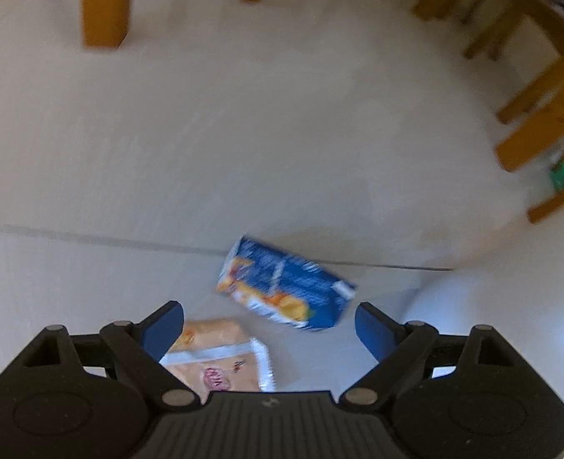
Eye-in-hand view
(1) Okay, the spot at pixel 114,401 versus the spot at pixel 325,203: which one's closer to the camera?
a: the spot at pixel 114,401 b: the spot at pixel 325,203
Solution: a
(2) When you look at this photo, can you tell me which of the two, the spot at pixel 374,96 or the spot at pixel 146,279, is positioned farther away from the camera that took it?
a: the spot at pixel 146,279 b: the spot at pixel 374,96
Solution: b
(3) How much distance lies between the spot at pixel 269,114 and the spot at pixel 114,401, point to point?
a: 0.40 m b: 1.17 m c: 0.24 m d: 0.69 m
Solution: a
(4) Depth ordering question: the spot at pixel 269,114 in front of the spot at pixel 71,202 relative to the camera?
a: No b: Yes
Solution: a
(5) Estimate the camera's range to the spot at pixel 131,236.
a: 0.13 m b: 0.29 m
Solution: b
